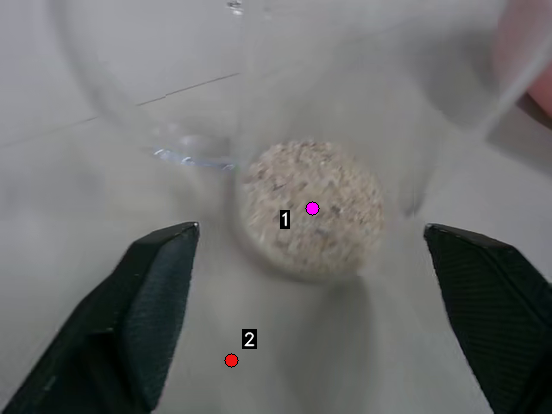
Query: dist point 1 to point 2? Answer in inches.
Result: 2.4 in
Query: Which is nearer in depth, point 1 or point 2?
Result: Point 2
